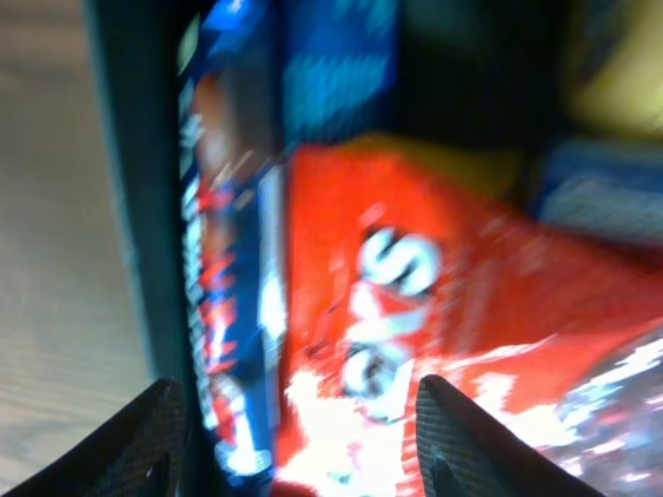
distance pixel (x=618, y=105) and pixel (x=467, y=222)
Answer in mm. 38 mm.
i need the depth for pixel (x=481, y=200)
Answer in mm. 104 mm.
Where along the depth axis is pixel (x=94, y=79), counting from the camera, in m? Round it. 0.16 m.
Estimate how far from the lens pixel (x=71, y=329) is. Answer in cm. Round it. 21 cm.
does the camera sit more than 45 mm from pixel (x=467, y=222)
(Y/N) Y.
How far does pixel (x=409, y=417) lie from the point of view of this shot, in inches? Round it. 5 in.
